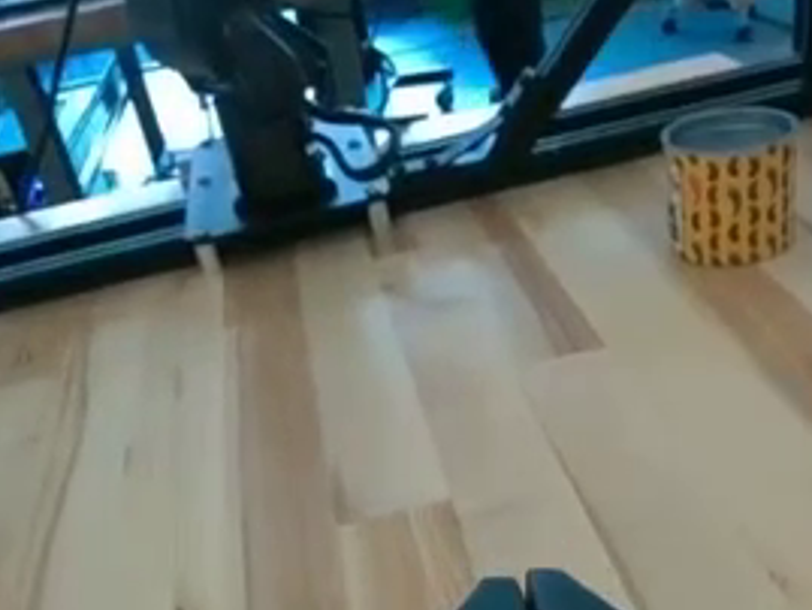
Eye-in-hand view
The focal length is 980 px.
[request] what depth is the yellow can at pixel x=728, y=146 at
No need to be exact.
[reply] 0.46 meters
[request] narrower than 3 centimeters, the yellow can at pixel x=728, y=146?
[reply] No
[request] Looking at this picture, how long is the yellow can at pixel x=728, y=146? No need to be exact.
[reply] 0.08 meters
